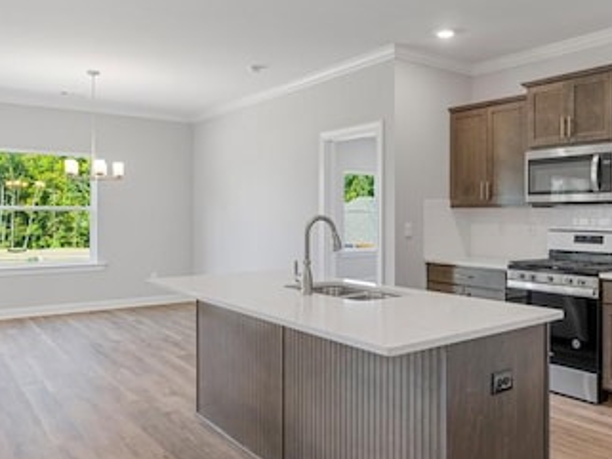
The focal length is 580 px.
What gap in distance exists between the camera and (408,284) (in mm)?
4895

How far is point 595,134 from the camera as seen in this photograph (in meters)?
3.86

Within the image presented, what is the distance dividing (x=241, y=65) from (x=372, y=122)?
4.74 feet

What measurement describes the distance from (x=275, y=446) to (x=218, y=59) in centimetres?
363

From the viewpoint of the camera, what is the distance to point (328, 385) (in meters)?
2.51

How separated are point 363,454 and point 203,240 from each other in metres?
6.28

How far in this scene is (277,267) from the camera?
653 cm

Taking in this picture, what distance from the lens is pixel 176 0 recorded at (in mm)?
3889

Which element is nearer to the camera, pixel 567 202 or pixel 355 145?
pixel 567 202

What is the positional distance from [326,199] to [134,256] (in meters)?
3.72

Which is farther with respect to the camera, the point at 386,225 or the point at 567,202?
the point at 386,225

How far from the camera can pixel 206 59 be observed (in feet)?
17.6

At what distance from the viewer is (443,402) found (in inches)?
76.0

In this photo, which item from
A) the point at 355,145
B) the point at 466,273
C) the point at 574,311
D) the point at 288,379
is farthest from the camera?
the point at 355,145

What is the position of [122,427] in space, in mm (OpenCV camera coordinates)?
(-1065, 1177, 3643)

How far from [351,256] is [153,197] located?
3.02 metres

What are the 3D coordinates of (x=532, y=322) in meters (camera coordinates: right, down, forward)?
(0.86, 0.35, 2.10)

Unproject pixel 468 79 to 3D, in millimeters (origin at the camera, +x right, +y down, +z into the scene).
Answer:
(1532, -1417, 5249)

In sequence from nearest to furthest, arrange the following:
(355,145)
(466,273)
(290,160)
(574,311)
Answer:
(574,311)
(466,273)
(290,160)
(355,145)

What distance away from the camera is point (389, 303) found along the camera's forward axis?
8.40ft

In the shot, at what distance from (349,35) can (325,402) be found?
2.98 m

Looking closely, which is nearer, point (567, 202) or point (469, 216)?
point (567, 202)

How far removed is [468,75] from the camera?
17.1 feet
